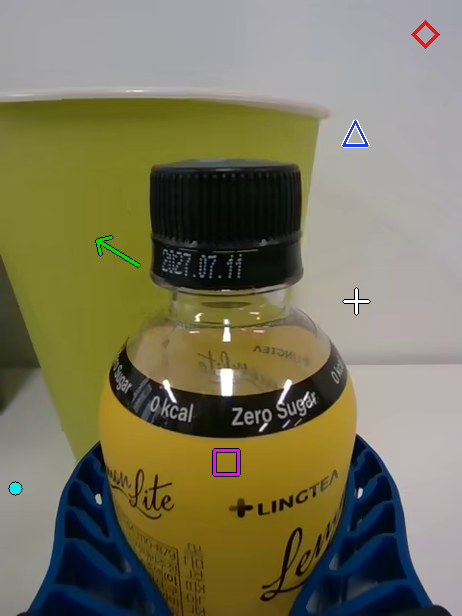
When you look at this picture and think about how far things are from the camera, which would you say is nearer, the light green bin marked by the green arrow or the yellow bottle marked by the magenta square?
The yellow bottle
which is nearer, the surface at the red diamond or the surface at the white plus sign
The surface at the red diamond
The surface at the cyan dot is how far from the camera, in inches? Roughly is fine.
10 inches
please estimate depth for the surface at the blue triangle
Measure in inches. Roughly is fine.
12 inches
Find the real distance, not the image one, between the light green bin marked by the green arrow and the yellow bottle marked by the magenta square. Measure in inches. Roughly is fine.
4 inches
